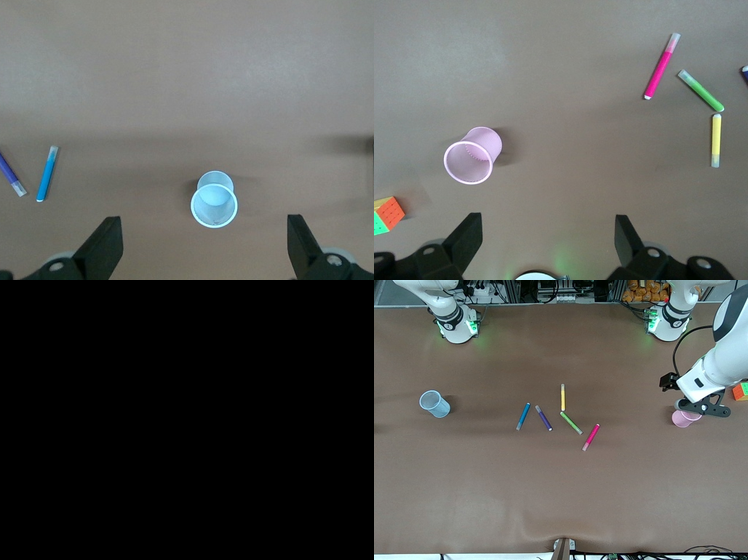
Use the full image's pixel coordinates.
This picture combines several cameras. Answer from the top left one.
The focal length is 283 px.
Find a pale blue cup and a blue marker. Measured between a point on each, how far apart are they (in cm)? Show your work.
Pale blue cup: at (216, 198), depth ≈ 62.1 cm
Blue marker: at (48, 172), depth ≈ 63.1 cm
Difference in the image plane ≈ 38.2 cm
Depth difference = 63.1 - 62.1 = 1.0 cm
Distance = √(difference in the image plane² + depth difference²) = √(38.2² + 1.0²) = 38.2 cm
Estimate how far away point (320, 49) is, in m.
0.612
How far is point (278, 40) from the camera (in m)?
0.611
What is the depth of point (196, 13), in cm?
60.8
